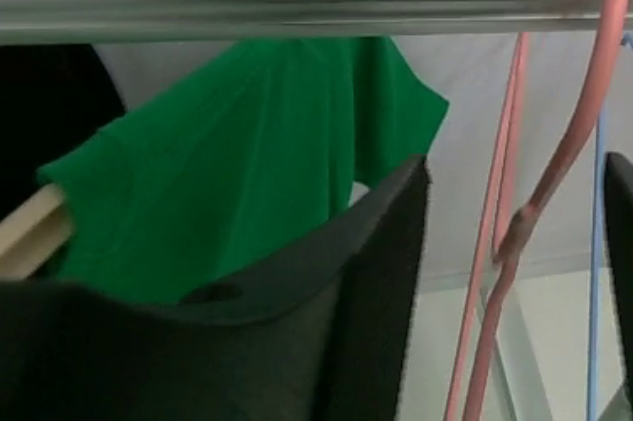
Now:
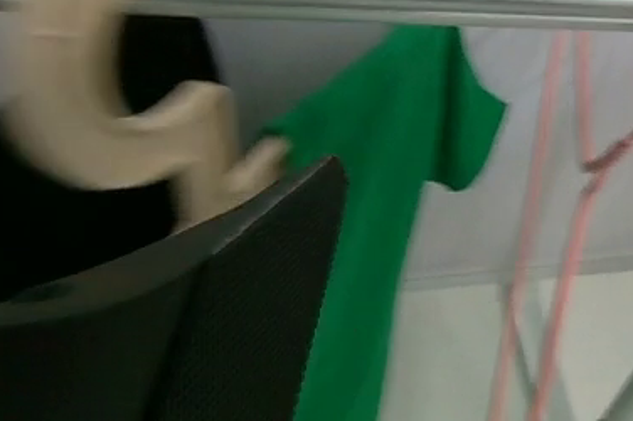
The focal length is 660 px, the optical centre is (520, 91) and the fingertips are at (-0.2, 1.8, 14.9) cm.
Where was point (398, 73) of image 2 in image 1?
[271, 76]
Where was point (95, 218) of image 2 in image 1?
out of view
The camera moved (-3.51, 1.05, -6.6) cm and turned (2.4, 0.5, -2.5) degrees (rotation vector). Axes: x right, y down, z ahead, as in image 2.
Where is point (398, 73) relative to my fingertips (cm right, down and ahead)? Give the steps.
Match in image 1: (271, 76)
Lens distortion: small
Without the rotation = (271, 76) rotated by (-2.4, -0.5, 2.5) degrees = (265, 93)
Shift in x = 265 - 398 = -133 px
Pixels from centre = 265 - 520 = -255 px
Depth = (focal length * move right - pixels from centre * move ahead) / shift = (660 * (-3.51) - (-255) * (-6.6)) / (-133) = (-2316.6 - 1683) / (-133) = -3999.6 / (-133) = 30.1 cm
Right of the camera = (x - centre x) * depth / focal length = (398 - 520) * 30.1 / 660 = -5.6 cm
Down from the camera = (y - centre y) * depth / focal length = (73 - 91) * 30.1 / 660 = -0.8 cm
Offset = (right, down, depth) - fingertips = (-5.6, -0.8, 30.1) - (-0.2, 1.8, 14.9) = (-5.4, -2.6, 15.2) cm
Between the fingers? no
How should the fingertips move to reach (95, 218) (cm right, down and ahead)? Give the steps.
Match in image 1: out of view, so can't triangulate
Depth ≈ 31.2 cm
Right of the camera ≈ -20.4 cm
Down from the camera ≈ 6.1 cm
Offset = (right, down, depth) - fingertips = (-20.4, 6.1, 31.2) - (-0.2, 1.8, 14.9) = (-20.2, 4.3, 16.3) cm
Between the fingers? no
